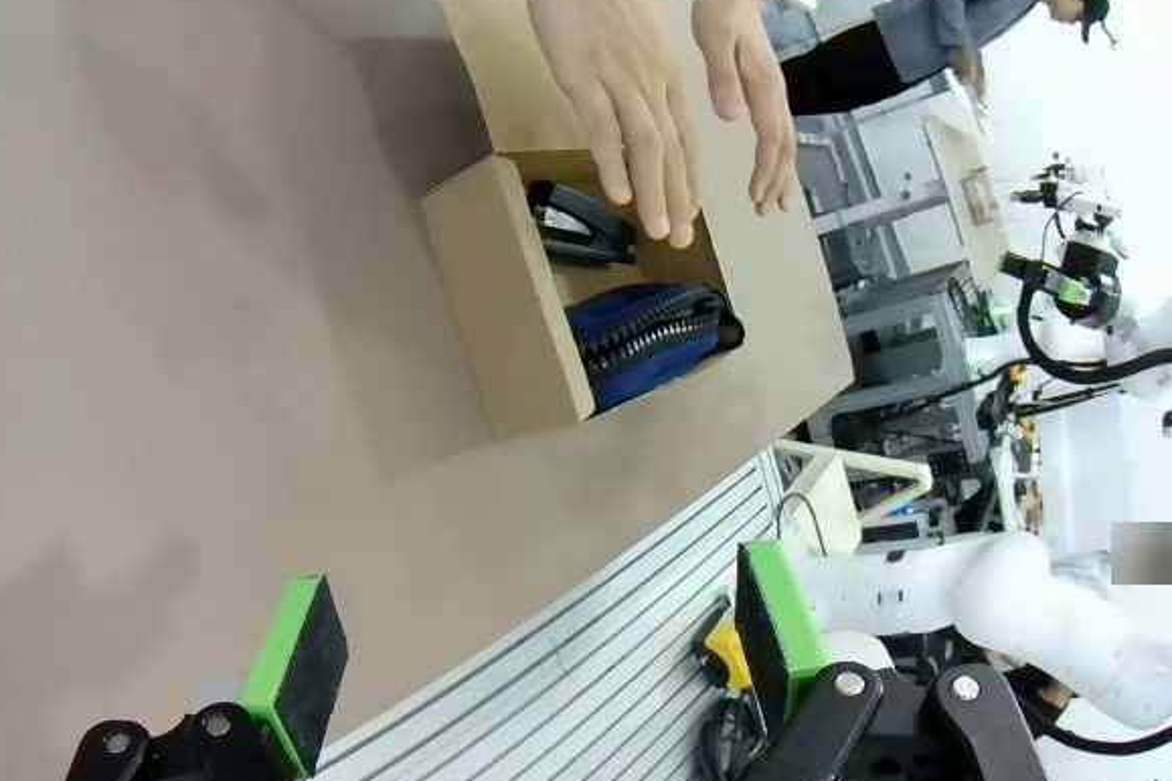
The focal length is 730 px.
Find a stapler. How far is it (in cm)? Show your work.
Pixel: (586, 235)
Edges: (577, 263), (583, 194)
Size in the image = √((583 - 577)² + (263 - 194)²) = 69 px
True size ≈ 5.7 cm
Depth = focal length × true size / size in the image = 730 × 5.7 / 69 = 60.3 cm
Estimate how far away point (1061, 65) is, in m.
2.904
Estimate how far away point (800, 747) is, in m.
0.084
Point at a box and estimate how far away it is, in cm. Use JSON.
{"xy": [509, 296], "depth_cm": 47.3}
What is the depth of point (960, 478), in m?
2.573
